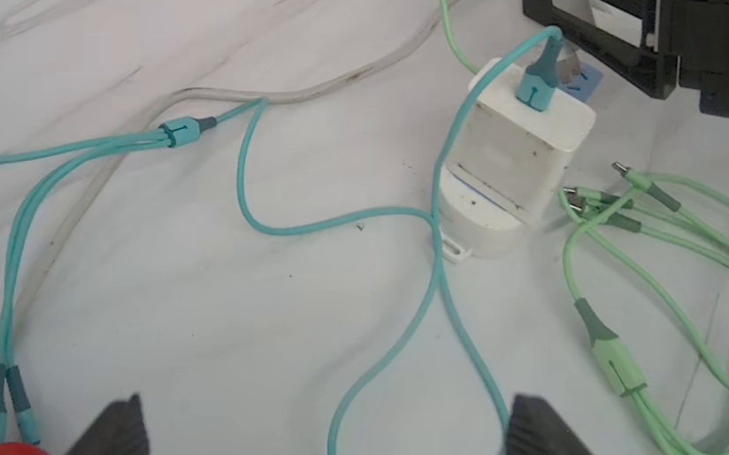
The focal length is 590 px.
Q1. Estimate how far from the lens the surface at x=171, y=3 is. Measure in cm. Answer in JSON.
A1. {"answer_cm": 40.5}

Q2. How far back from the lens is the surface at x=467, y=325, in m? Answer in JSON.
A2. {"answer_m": 0.308}

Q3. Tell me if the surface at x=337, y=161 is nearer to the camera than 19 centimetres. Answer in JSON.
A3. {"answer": false}

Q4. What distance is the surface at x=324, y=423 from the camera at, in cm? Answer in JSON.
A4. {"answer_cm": 28.2}

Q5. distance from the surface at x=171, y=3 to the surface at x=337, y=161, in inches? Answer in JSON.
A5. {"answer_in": 7.0}

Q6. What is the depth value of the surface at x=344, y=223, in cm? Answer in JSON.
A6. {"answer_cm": 33.0}

